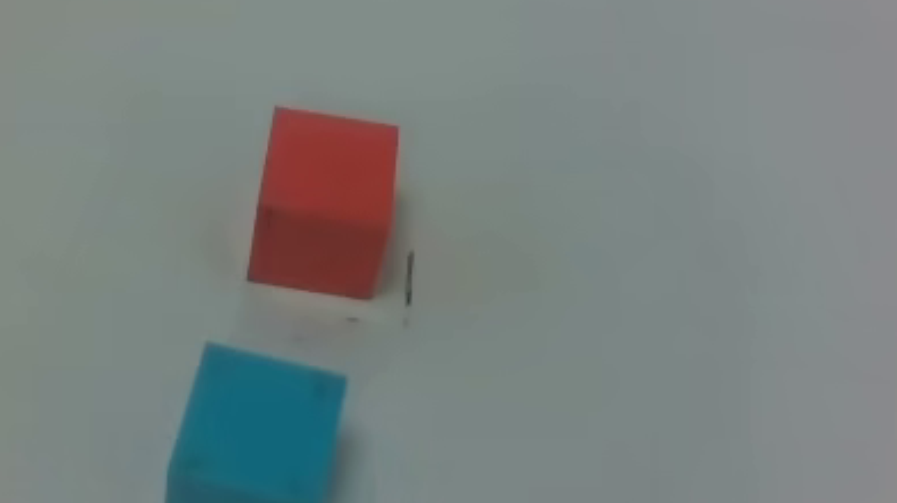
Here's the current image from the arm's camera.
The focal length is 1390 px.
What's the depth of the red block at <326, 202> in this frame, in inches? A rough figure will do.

16

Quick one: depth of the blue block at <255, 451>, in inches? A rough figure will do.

14

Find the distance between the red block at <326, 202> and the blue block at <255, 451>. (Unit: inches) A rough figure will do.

3

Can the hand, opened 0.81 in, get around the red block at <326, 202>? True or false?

False.

